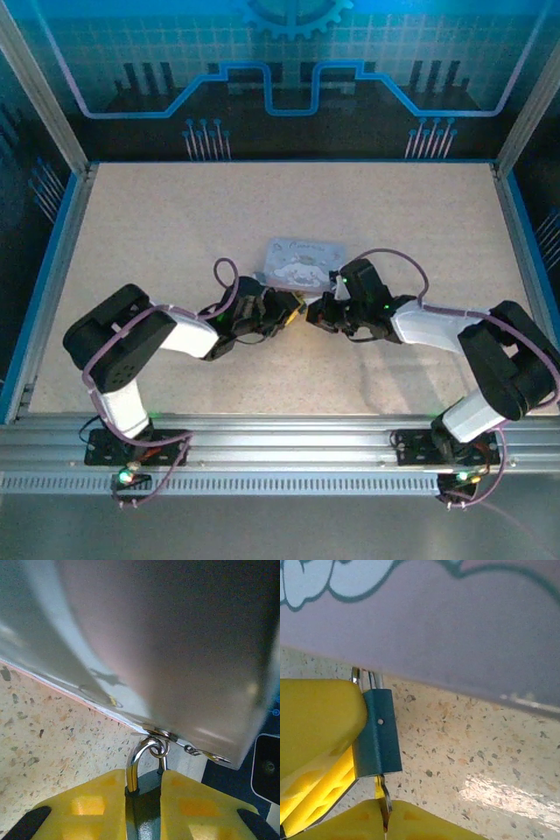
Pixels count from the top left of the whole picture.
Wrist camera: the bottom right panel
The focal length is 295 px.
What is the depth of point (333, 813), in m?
0.212
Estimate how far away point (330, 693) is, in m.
0.088
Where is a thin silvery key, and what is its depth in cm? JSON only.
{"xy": [383, 800], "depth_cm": 8.7}
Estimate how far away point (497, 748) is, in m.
0.112
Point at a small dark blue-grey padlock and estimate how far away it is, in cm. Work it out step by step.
Pixel: (380, 731)
Edges: (368, 690), (379, 775)
Size in the image = √((379 - 368)² + (775 - 690)²) = 86 px
Real size ≈ 2.6 cm
Depth = focal length · real size / size in the image = 295 · 2.6 / 86 = 8.9 cm
